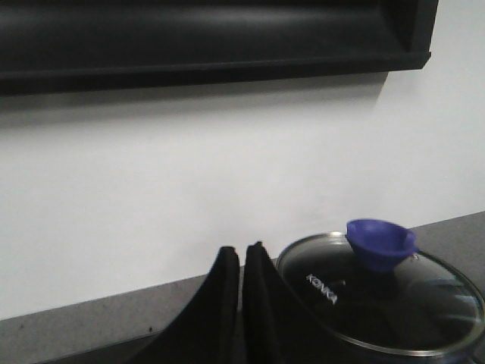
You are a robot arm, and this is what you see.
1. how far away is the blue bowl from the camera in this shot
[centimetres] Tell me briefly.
It's 31.7 cm away.
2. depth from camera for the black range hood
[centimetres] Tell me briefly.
36.5 cm or so.
